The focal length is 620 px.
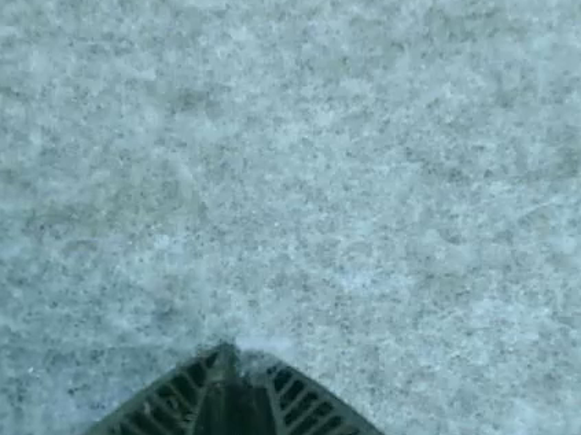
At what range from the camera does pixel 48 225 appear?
0.155m

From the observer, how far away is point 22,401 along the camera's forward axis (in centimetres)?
14.2

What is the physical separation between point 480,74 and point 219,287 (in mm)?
90

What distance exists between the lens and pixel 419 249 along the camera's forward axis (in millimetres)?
154

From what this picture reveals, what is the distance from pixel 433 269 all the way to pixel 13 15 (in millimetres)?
134

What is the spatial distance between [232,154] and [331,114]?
0.028 meters

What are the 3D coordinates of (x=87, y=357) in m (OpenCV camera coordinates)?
(-0.048, 0.033, 0.145)

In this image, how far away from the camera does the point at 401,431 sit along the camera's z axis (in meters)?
0.141

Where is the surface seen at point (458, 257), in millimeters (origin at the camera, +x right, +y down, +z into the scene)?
(41, 10, 154)

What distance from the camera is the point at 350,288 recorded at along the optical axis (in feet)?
0.495

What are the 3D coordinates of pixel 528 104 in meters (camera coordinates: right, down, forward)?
(0.062, -0.029, 0.166)

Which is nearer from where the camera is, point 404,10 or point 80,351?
point 80,351

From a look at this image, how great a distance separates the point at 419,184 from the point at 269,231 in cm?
4.0

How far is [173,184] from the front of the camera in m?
0.159

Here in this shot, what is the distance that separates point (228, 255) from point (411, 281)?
0.149 ft

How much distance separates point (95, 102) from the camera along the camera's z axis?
0.167 meters

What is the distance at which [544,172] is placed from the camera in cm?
16.0

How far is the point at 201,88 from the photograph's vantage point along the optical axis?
168mm

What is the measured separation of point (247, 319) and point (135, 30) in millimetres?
87

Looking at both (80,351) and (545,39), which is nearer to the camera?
(80,351)
